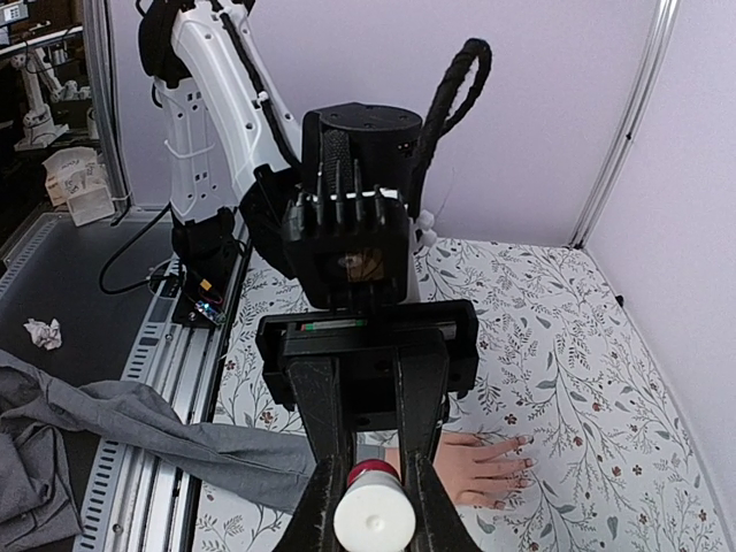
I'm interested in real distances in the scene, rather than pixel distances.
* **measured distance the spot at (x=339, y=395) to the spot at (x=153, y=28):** 34.8 centimetres.
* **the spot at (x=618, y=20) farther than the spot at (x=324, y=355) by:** 36.1 centimetres.
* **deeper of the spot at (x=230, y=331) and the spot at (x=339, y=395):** The spot at (x=230, y=331).
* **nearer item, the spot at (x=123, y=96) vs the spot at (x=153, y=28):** The spot at (x=153, y=28).
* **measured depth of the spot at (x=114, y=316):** 51.3 centimetres.
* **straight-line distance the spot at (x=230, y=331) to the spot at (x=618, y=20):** 85.8 centimetres.
